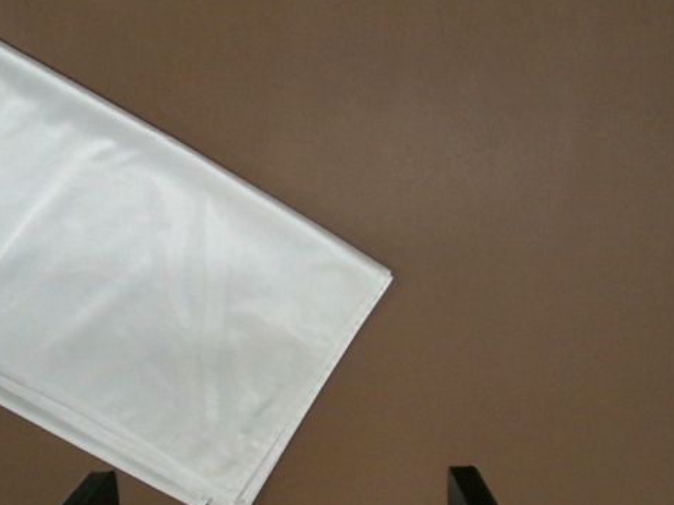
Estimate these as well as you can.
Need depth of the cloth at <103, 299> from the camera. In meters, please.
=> about 0.620 metres
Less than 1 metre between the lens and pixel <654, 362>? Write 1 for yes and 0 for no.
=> 1
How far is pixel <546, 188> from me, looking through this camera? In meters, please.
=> about 0.622 metres
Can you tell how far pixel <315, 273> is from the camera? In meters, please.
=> about 0.621 metres
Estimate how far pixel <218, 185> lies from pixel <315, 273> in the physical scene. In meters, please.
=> about 0.143 metres
